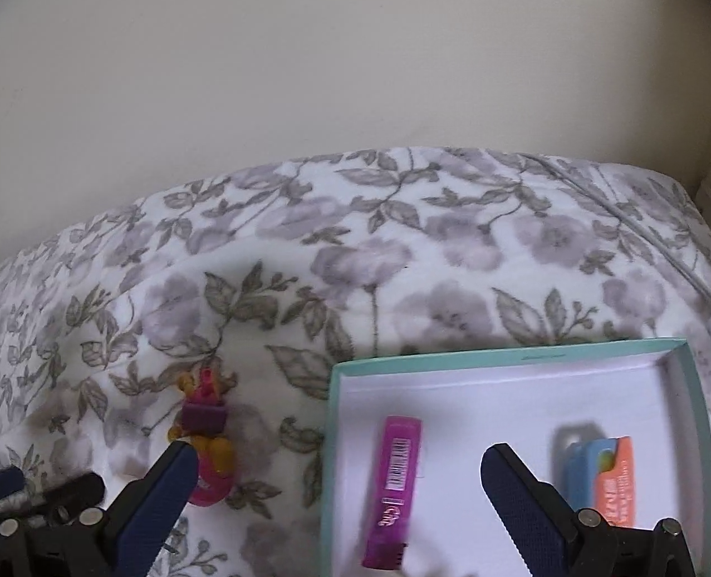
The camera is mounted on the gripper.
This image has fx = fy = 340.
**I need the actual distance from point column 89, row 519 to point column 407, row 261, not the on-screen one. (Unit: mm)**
About 226 millimeters

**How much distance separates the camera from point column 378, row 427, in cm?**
About 17.2 centimeters

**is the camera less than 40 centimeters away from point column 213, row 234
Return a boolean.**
True

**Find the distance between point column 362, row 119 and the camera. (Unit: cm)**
About 32.7 centimeters

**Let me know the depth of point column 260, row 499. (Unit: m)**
About 0.158 meters

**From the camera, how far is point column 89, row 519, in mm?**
About 48 millimeters

